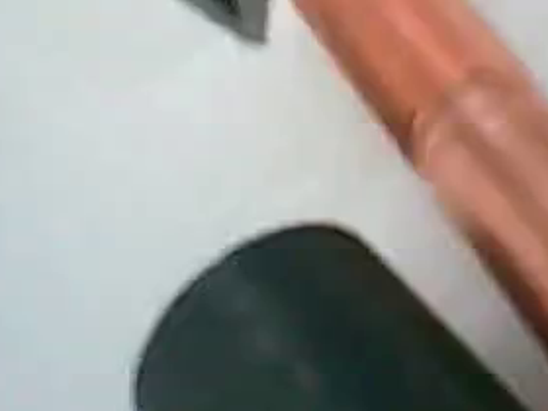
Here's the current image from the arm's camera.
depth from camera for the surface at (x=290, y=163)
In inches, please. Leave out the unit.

5.4

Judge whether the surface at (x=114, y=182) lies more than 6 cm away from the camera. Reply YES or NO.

YES

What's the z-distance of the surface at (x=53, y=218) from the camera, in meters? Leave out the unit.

0.130

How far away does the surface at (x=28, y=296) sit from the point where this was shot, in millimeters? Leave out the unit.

135

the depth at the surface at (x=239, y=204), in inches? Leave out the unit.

5.4

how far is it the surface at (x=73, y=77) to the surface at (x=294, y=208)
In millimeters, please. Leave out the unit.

40

